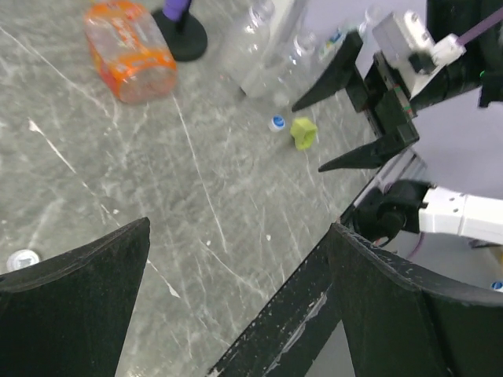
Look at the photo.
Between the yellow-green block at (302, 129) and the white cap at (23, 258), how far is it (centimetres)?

47.5

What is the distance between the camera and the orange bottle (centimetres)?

43.5

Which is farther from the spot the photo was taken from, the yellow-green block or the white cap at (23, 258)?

yellow-green block

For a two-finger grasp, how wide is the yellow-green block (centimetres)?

4.8

